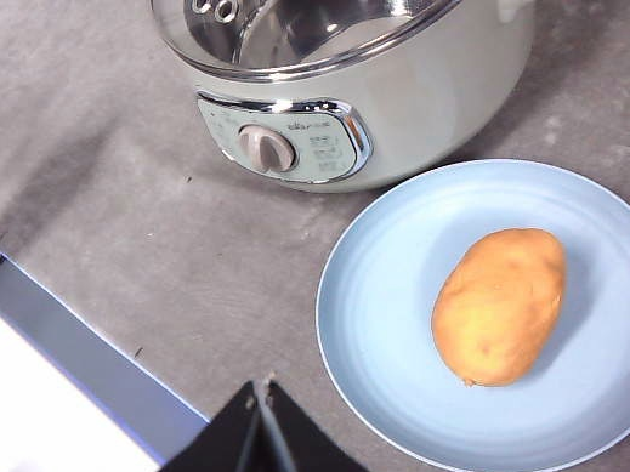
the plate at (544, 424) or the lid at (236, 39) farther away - The lid
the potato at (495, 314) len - 9.0 cm
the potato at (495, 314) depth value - 28.6 cm
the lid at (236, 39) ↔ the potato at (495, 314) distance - 30.7 cm
